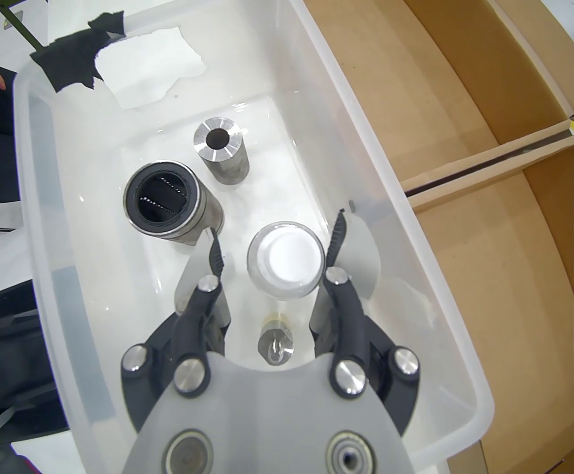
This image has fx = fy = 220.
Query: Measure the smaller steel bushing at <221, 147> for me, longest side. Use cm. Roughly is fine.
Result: Best guess, 6 centimeters.
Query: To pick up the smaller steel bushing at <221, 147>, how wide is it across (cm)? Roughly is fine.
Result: About 4 centimeters across.
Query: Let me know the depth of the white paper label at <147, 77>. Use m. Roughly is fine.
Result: Around 0.16 meters.
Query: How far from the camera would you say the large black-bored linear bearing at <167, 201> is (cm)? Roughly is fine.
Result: It's 17 centimeters away.
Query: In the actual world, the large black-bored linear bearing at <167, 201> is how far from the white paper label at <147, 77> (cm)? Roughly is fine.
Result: Roughly 10 centimeters in a straight line.
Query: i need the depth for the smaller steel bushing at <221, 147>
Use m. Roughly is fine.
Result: Around 0.17 meters.
